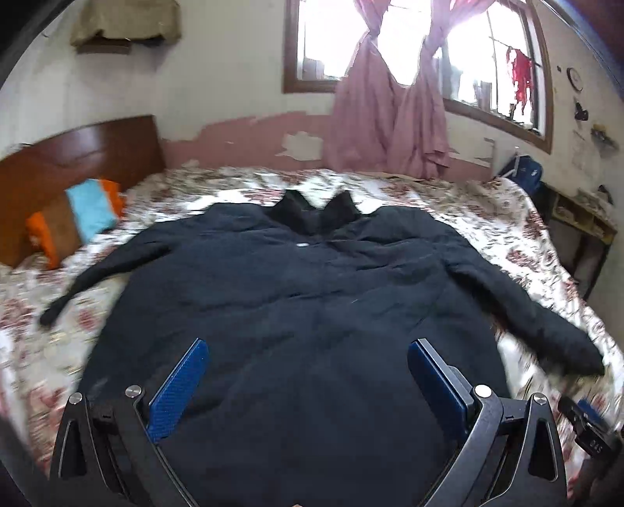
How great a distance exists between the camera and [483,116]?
0.88m

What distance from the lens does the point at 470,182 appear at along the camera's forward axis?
1013 mm

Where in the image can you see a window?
(332, 39)

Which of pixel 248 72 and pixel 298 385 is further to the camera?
pixel 248 72

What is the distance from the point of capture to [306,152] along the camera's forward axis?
1.22 metres

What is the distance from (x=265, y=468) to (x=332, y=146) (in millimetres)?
1319

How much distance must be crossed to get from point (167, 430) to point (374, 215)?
0.51 m

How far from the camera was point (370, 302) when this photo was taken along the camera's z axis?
0.31 metres

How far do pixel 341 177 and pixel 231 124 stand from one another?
80.1 centimetres

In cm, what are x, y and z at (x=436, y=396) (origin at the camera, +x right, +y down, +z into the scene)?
(5.0, 4.8, 7.4)

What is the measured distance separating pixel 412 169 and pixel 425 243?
0.93 m

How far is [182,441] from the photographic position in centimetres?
13.8

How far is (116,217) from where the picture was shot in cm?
76.3

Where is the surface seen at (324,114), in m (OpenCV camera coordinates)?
(0.088, -0.846, 1.090)

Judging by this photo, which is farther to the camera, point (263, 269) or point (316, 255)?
point (316, 255)

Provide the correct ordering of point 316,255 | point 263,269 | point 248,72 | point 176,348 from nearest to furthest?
point 176,348, point 263,269, point 316,255, point 248,72

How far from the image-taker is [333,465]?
131 millimetres

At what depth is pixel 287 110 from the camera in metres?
1.10
